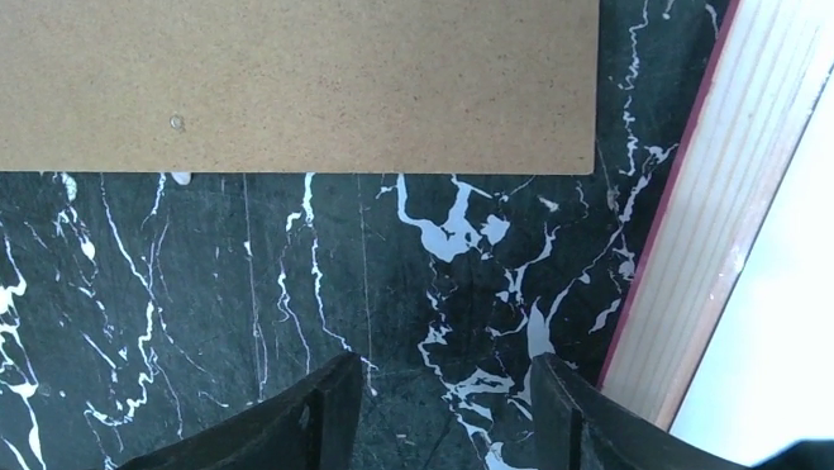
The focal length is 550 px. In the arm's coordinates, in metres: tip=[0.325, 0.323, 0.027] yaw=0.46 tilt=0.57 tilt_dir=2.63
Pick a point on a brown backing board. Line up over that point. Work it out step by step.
Brown backing board: pixel (308, 79)
Spot straight below the gripper: (456, 346)
Gap right in the picture ≈ -0.037 m
Gap up in the picture ≈ 0.071 m
Picture right, in the arm's axes = (cos(yaw), sin(yaw)) = (cos(0.46), sin(0.46)) = (0.896, 0.444)
Picture up, in the arm's axes = (-sin(yaw), cos(yaw)) = (-0.444, 0.896)
Move = gap right × picture right + gap up × picture up = -0.037 × (0.896, 0.444) + 0.071 × (-0.444, 0.896) = (-0.065, 0.047) m
Goal = tip + move = (0.325, 0.323) + (-0.065, 0.047) = (0.260, 0.370) m
Distance to move = √((-0.065)² + 0.047²) = 0.080 m
Lined up already (within 0.02 m)? 0.080 ≥ 0.02, so no
